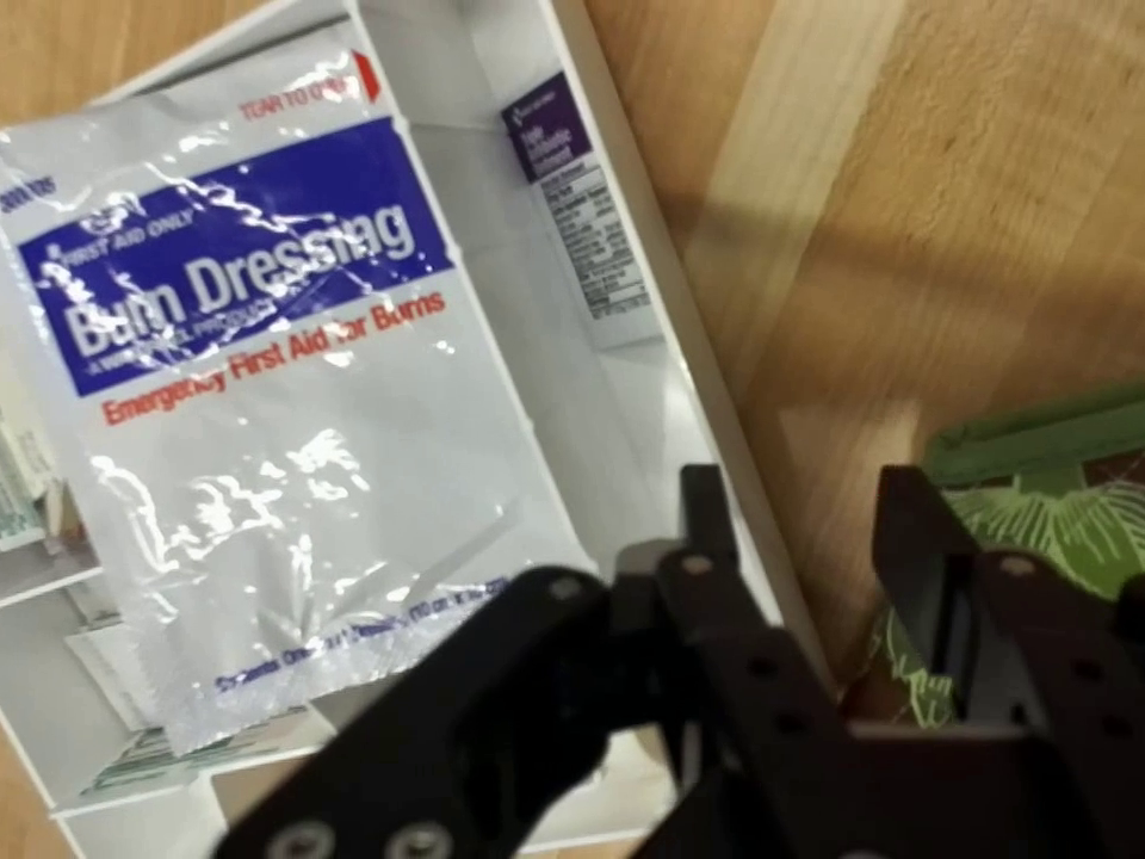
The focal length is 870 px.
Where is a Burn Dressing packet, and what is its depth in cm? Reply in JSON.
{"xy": [294, 439], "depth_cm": 19.3}
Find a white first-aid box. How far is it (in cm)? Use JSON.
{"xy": [489, 63], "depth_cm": 20.8}
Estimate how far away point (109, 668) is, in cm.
27.7
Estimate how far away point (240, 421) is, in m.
0.192
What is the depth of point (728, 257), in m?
0.212
